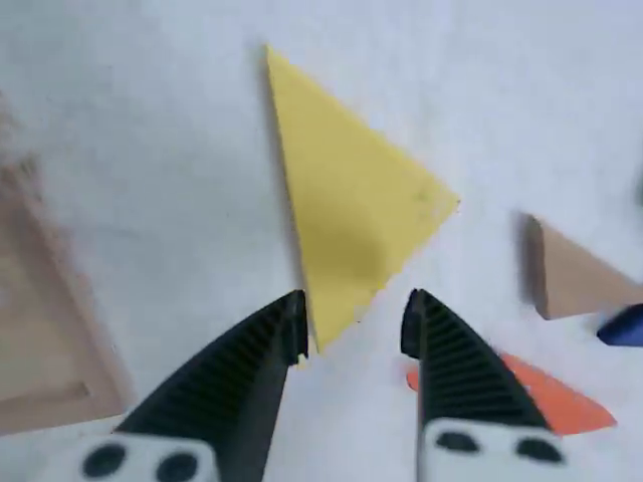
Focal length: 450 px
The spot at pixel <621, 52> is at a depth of 12.0 cm.
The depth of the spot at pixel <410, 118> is 12.9 cm.
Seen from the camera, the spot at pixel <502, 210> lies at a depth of 13.7 cm.
